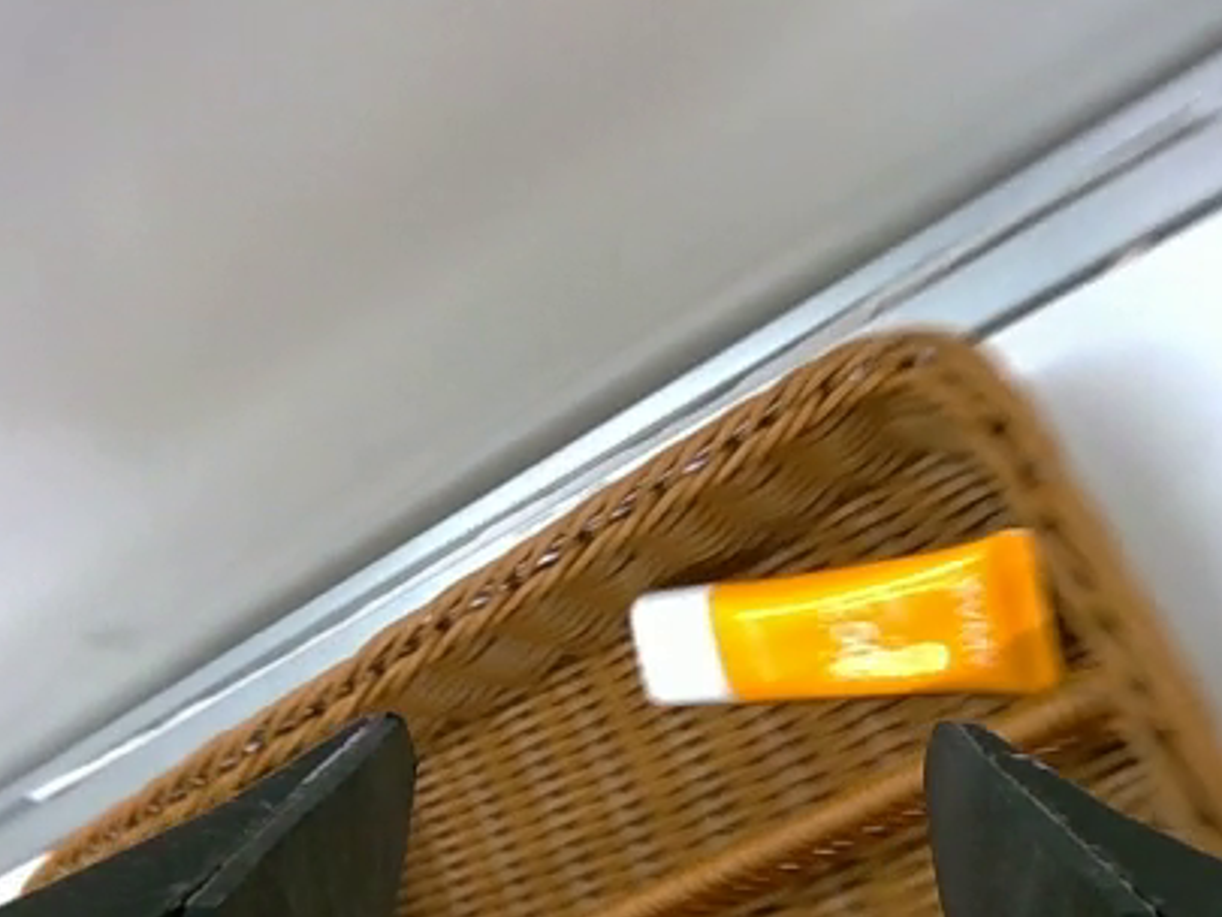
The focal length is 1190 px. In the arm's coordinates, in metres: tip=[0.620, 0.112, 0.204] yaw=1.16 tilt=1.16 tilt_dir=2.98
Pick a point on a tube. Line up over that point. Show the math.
Tube: at (957, 616)
Spot straight below the gripper: (1037, 811)
Error right in the picture ~ -0.007 m
Error up in the picture ~ 0.046 m
Picture right, in the arm's axes = (cos(yaw), sin(yaw)) = (cos(1.16), sin(1.16)) = (0.399, 0.917)
Picture up, in the arm's axes = (-sin(yaw), cos(yaw)) = (-0.917, 0.399)
Move = error right * picture right + error up * picture up = -0.007 * (0.399, 0.917) + 0.046 * (-0.917, 0.399) = (-0.045, 0.012) m
Target = tip + move = (0.620, 0.112) + (-0.045, 0.012) = (0.575, 0.124) m
Length of the move = sqrt((-0.045)**2 + 0.012**2) = 0.047 m
Lined up already (within 0.02 m)? 0.047 >= 0.02, so no
